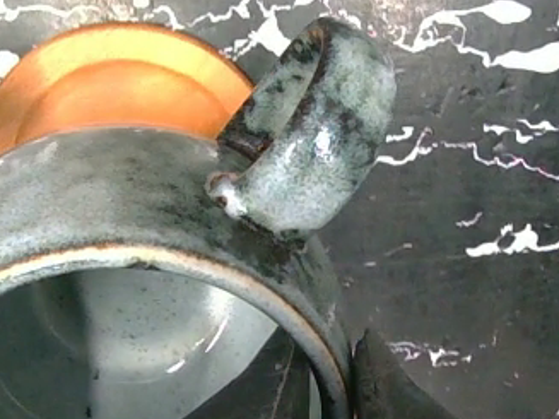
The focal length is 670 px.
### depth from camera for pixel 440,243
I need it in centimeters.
23.1 cm

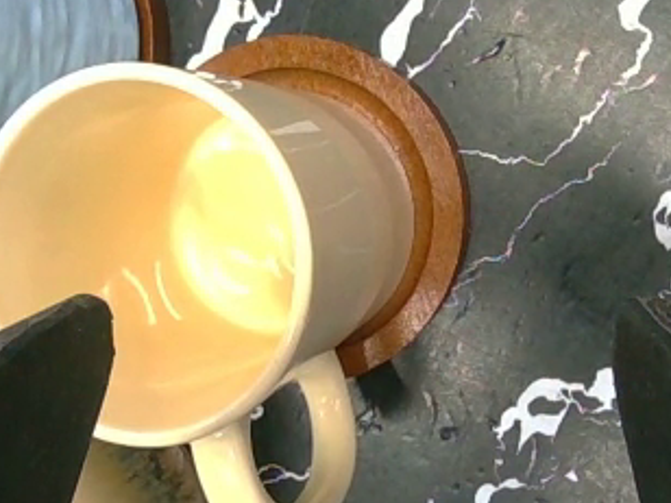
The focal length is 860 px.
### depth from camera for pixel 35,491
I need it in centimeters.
12.1 cm

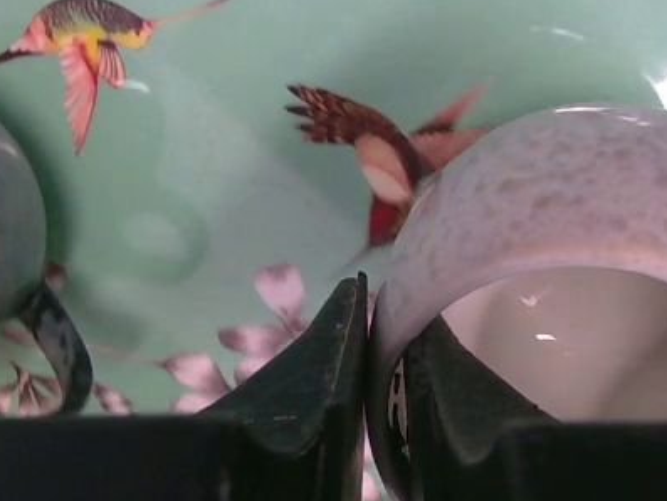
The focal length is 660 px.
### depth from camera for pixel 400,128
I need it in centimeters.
20.1 cm

